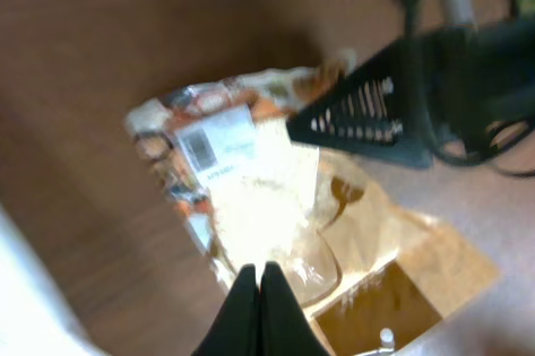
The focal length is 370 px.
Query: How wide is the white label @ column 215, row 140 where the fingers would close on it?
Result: 4.4 centimeters
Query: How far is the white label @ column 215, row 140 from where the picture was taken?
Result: 21.8 centimeters
